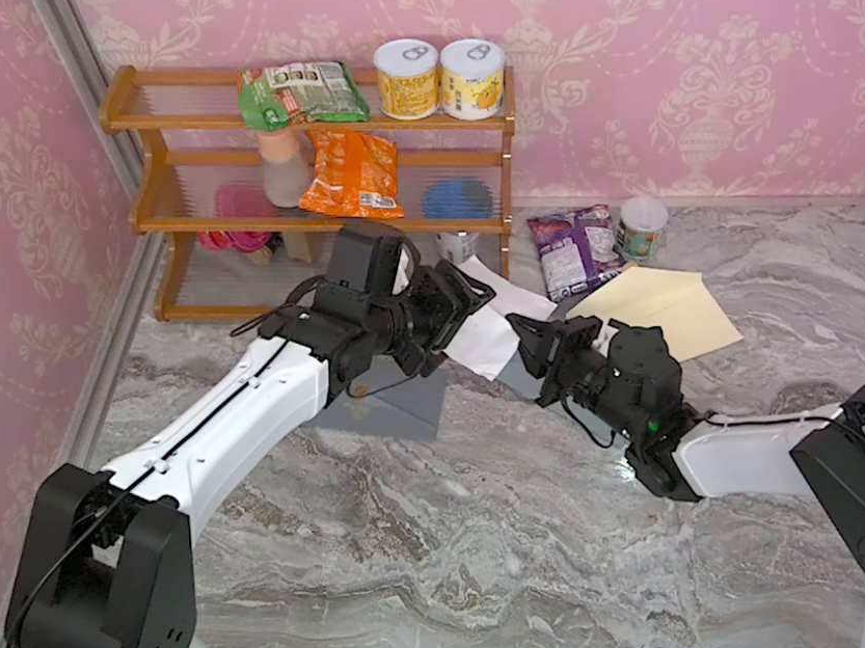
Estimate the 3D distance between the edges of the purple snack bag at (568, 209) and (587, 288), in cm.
13.3
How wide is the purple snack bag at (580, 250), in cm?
12.6
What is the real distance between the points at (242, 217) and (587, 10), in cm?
53.7
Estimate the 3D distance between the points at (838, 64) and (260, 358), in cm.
89.0
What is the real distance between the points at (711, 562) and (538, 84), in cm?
65.8
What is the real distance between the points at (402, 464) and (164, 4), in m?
0.664
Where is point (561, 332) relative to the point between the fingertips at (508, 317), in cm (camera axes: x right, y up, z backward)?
5.2, -1.1, 9.1
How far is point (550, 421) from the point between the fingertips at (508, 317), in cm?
17.6
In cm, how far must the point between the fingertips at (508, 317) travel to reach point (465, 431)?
17.9
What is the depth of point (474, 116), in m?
0.915
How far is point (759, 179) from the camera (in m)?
1.236
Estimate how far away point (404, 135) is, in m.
1.168
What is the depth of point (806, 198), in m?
1.262
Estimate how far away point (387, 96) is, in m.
0.898
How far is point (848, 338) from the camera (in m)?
1.066
